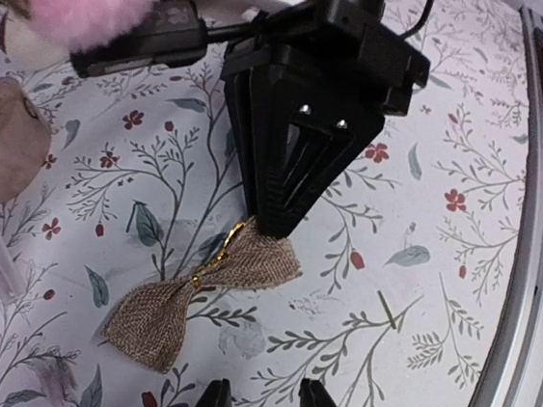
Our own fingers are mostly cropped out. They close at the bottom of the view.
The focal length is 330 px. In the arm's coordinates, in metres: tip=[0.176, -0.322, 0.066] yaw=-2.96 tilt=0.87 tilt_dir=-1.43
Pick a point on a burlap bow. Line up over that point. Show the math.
Burlap bow: at (147, 327)
Spot straight below the gripper: (260, 383)
Gap right in the image ≈ -0.057 m
Gap up in the image ≈ 0.026 m
Image right, in the arm's axes = (cos(yaw), sin(yaw)) = (cos(-2.96), sin(-2.96)) = (-0.984, -0.181)
Image up, in the arm's axes = (-sin(yaw), cos(yaw)) = (0.181, -0.984)
Move = gap right · image right + gap up · image up = -0.057 · (-0.984, -0.181) + 0.026 · (0.181, -0.984) = (0.061, -0.015) m
New position = tip + move = (0.176, -0.322) + (0.061, -0.015) = (0.237, -0.337) m
Length of the move = √(0.061² + (-0.015)²) = 0.063 m
Already lined up (within 0.02 m)? 0.063 ≥ 0.02, so no
